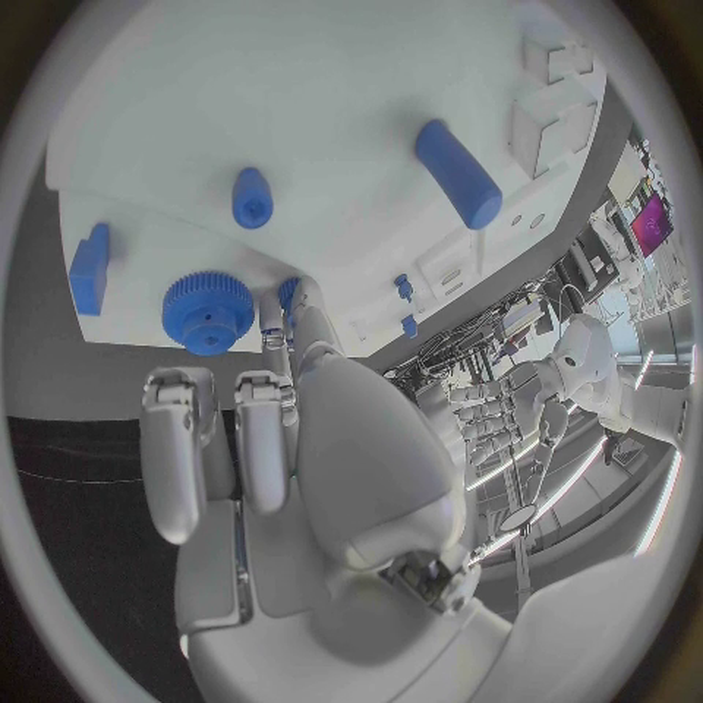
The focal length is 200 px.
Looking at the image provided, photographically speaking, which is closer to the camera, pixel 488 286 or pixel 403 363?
pixel 488 286

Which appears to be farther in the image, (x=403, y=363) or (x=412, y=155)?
(x=403, y=363)

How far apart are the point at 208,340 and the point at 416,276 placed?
177 mm

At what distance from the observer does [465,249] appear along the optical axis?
0.15 metres

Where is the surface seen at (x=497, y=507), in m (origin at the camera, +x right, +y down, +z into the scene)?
(3.099, 2.553, 2.839)

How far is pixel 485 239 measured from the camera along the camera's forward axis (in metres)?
0.15

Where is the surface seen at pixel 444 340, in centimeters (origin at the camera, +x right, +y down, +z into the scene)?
(29.4, -2.6, 54.2)

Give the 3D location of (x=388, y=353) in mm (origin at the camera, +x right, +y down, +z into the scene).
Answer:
(101, 4, 450)

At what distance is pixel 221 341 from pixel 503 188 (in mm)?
222

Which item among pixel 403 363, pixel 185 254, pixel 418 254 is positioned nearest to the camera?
pixel 185 254

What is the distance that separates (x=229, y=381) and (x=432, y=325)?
0.38m

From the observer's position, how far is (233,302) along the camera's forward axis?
104 mm

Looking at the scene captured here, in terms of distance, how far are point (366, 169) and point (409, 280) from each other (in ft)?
0.41

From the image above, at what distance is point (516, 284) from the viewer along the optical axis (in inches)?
14.84

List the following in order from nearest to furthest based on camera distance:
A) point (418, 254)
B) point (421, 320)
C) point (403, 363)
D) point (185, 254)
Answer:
1. point (185, 254)
2. point (418, 254)
3. point (421, 320)
4. point (403, 363)

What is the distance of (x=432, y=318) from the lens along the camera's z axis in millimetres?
348

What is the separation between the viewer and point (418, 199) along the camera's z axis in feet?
0.29

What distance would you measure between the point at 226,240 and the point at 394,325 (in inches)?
9.40

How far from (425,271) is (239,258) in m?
0.15

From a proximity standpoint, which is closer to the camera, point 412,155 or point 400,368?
point 412,155

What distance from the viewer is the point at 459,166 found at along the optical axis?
50 mm

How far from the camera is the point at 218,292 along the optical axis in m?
0.09

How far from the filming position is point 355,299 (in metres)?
0.18
